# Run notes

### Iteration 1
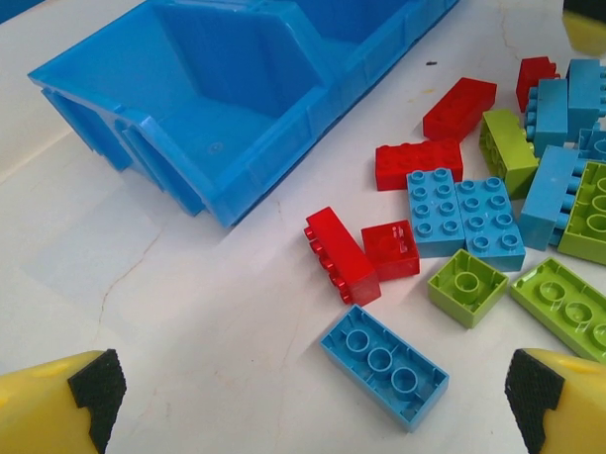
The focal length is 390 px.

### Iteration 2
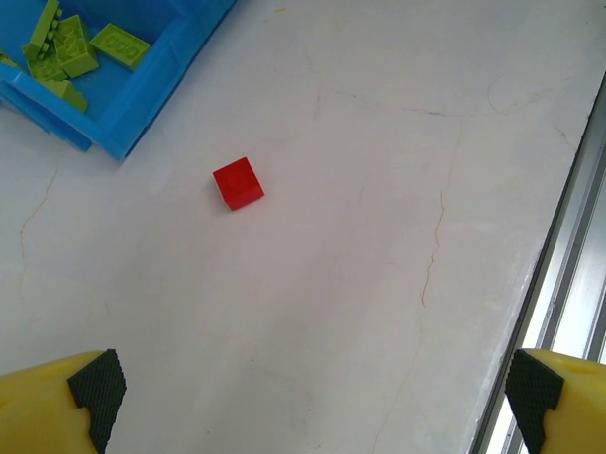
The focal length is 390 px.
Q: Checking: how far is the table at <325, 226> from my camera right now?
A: Approximately 32.2 cm
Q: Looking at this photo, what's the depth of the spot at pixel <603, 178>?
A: Approximately 30.8 cm
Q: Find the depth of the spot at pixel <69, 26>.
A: Approximately 40.9 cm
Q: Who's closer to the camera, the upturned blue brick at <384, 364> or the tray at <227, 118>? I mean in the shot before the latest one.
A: The upturned blue brick
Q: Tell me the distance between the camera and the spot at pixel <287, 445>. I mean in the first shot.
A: Approximately 21.1 cm
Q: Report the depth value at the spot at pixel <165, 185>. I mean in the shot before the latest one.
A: Approximately 30.7 cm
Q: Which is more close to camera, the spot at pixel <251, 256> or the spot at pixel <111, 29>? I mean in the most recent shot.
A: The spot at pixel <251, 256>
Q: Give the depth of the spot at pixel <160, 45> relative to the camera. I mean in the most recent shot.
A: Approximately 34.1 cm
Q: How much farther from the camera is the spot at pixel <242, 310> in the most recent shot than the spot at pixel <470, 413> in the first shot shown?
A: 10.7 cm
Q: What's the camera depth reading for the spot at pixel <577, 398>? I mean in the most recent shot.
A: Approximately 7.0 cm
